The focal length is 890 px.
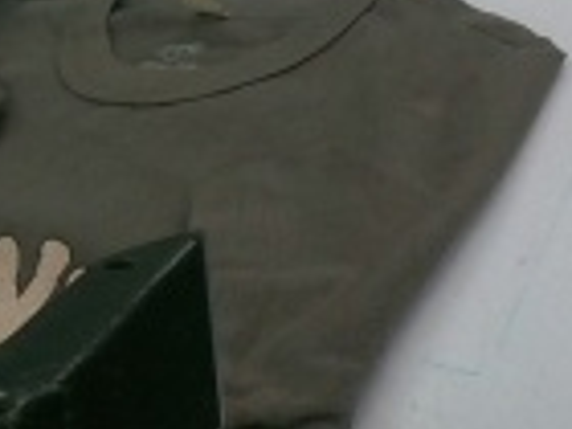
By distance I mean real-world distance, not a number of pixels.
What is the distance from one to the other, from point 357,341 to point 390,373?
1.1 cm

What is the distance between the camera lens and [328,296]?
218 mm

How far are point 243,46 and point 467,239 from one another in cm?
13.8

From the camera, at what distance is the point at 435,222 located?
0.739ft

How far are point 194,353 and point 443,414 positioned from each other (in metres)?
0.097

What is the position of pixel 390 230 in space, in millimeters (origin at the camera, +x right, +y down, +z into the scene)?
(27, 4, 229)

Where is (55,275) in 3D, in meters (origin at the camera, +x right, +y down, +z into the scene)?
(-0.061, 0.017, 0.261)

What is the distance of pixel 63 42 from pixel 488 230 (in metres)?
0.211

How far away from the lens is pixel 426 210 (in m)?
0.229

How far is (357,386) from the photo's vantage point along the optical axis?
0.195 m

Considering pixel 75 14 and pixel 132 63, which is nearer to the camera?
pixel 132 63

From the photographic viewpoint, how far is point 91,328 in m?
0.084

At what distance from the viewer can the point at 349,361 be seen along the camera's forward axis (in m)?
0.199

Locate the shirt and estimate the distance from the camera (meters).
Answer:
(222,153), 0.280 meters

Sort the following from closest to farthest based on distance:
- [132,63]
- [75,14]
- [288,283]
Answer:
[288,283] → [132,63] → [75,14]

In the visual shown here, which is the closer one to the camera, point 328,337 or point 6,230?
point 328,337

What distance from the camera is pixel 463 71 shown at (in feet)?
0.867

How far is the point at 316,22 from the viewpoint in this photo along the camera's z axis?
0.315m
